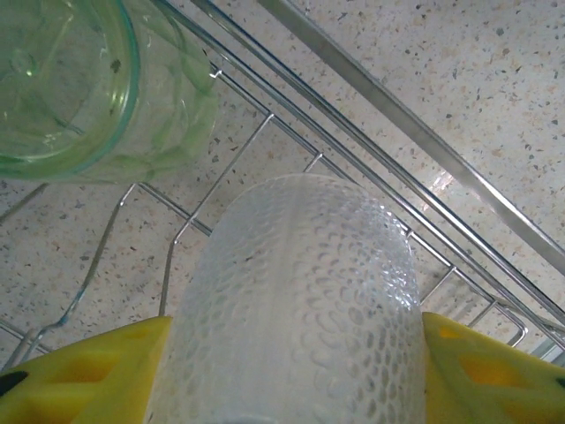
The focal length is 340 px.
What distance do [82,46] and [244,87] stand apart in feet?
0.35

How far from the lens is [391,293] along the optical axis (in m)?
0.07

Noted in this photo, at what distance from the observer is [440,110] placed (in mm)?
182

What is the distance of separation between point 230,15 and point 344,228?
142mm

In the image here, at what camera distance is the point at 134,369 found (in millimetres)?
64

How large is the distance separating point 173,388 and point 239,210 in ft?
0.14

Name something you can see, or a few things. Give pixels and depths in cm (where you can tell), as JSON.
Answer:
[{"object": "dish rack", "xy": [371, 96]}, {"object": "green cup", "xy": [71, 88], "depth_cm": 8.0}]

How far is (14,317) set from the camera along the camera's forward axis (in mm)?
208

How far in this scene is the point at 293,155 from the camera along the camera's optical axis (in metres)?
0.19

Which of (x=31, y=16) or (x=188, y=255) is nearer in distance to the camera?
(x=31, y=16)

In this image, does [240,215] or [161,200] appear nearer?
[240,215]

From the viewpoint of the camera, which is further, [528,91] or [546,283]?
[546,283]

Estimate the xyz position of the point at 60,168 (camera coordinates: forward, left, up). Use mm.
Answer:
(84, 54, 11)

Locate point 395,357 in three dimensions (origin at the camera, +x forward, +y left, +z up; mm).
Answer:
(66, -22, -28)

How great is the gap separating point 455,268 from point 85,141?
199mm

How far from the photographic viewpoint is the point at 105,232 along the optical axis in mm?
196

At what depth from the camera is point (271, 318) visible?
0.06 meters

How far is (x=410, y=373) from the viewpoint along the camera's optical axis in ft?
0.22
